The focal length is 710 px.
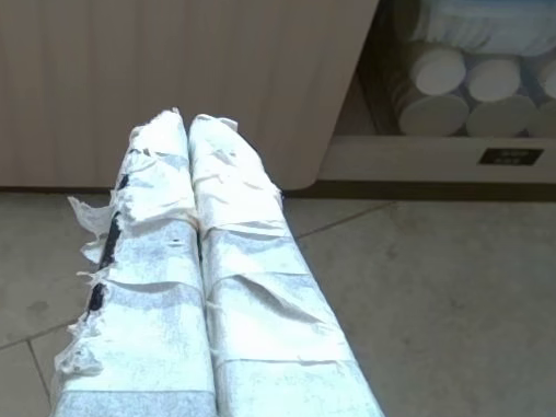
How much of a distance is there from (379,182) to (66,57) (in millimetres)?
462

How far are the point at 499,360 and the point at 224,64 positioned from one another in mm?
461

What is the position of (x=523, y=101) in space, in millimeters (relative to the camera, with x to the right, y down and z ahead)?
(284, -128, 924)

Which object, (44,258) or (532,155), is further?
(532,155)

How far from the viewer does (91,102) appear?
73.9cm

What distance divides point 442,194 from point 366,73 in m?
0.188

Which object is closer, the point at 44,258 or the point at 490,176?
the point at 44,258

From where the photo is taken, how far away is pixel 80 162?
816 mm

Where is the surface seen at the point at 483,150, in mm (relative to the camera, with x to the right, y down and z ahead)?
(239, -70, 925)

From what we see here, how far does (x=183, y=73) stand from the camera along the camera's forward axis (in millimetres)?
724

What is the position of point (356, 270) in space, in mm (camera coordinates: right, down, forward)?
(90, 76, 916)

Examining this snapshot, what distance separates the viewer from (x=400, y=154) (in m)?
0.917

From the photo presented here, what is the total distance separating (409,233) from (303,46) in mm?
341

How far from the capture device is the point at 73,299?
0.813 metres

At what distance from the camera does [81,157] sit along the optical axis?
80.9 cm

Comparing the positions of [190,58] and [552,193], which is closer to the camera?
[190,58]

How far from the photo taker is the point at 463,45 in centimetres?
83.3

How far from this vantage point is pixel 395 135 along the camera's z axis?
0.936 metres

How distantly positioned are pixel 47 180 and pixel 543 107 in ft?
1.978

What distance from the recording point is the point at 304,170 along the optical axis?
88.0cm

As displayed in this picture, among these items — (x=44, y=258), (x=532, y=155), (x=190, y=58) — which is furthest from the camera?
(x=532, y=155)

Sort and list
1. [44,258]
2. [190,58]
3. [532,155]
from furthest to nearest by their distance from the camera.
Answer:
[532,155]
[44,258]
[190,58]

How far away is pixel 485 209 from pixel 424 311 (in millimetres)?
191
